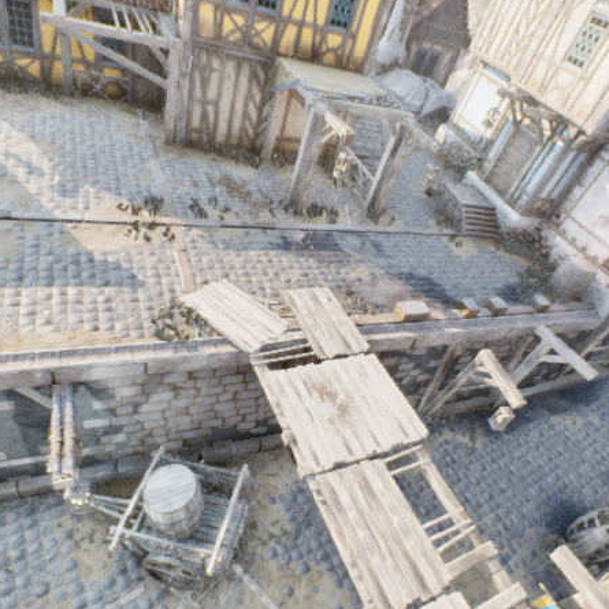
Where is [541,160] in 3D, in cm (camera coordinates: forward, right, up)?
(1439, 759, 455)

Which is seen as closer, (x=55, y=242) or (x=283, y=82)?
(x=55, y=242)

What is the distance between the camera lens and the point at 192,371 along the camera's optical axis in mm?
8494

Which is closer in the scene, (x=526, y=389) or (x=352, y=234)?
(x=352, y=234)

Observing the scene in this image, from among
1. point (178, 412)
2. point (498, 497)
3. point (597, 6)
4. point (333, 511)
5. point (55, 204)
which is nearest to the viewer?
point (333, 511)

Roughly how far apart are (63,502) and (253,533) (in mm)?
3896

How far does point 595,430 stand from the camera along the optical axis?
45.7ft

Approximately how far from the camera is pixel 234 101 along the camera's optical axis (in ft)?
45.3

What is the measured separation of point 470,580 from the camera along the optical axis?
955 cm

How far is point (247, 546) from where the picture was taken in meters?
8.76

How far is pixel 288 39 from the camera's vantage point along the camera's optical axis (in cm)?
1317

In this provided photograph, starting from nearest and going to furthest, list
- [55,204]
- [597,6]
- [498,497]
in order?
[55,204] < [498,497] < [597,6]

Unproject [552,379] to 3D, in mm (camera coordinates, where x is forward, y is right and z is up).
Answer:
(14809, 8424, -2605)

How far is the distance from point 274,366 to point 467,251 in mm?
8290

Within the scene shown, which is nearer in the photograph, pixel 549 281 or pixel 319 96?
pixel 319 96

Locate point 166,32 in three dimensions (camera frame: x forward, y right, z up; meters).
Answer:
(12.84, -3.91, 7.64)

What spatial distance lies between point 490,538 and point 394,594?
6227mm

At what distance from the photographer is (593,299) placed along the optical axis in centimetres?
1361

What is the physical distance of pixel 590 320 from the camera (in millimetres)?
12971

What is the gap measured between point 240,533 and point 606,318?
1222 centimetres

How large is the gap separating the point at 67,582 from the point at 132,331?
4.64 m

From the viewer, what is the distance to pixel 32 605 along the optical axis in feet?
23.6

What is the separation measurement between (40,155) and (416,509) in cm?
1319
